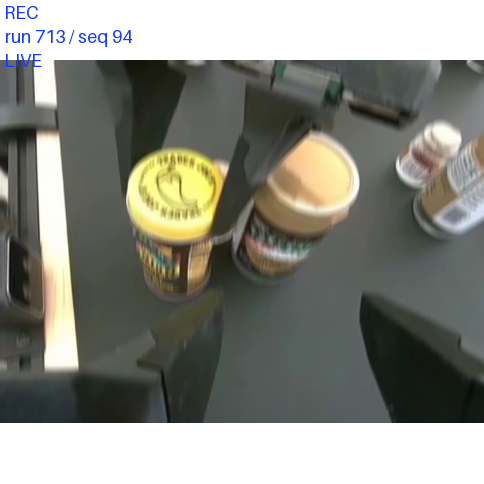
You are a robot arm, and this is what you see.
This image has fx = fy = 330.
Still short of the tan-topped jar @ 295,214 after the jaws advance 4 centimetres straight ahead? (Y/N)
Y.
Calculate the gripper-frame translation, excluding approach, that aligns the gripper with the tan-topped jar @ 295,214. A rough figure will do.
Right by 1 centimetre and up by 1 centimetre.
